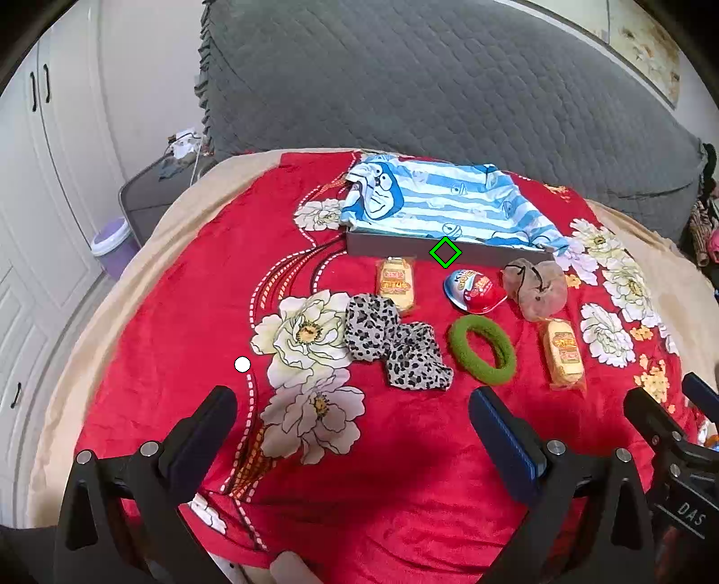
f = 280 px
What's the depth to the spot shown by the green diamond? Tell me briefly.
34.0 cm or so.

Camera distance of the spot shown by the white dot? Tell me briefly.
Depth: 25.0 cm.

